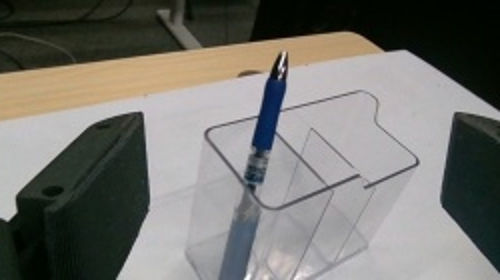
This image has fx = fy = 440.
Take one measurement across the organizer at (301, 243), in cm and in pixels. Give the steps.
Actual size: about 14.9 cm
Opposite edges: (186, 247), (385, 132)
Apparent size = sqrt((385 - 186)^2 + (247 - 132)^2) = 230 px
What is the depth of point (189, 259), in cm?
27.9
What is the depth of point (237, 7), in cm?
218.1
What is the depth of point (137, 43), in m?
1.713
